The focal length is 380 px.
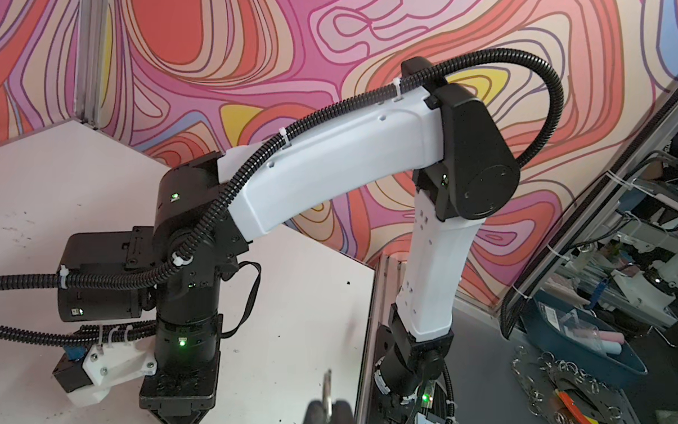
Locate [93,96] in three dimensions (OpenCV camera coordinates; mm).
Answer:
(-545, -240, 816)

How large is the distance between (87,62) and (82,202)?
0.333 metres

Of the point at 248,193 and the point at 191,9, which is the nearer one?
the point at 248,193

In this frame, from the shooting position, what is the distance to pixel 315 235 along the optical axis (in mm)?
879

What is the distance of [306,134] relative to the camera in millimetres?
314

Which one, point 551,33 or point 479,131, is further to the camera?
point 551,33

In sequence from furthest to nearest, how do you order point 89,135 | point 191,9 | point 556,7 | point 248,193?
1. point 89,135
2. point 191,9
3. point 556,7
4. point 248,193

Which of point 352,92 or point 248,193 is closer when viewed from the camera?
point 248,193

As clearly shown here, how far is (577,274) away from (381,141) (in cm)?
114.6

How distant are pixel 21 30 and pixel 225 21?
0.344 m

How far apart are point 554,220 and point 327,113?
0.631 meters

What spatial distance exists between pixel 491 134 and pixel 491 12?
40.7 centimetres

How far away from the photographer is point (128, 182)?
27.94 inches

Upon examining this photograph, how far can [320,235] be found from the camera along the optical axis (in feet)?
2.875

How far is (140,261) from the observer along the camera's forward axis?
0.306 meters

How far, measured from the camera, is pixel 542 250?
785 millimetres

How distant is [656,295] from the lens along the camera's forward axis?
3.898 ft

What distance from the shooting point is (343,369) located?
22.80 inches

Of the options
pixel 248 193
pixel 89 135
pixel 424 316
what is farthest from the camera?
pixel 89 135

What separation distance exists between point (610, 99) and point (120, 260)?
761mm

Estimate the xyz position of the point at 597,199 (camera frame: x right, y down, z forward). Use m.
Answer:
(0.468, -0.022, 0.706)

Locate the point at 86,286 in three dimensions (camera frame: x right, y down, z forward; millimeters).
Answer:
(-200, 55, 291)

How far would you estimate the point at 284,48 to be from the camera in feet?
2.323
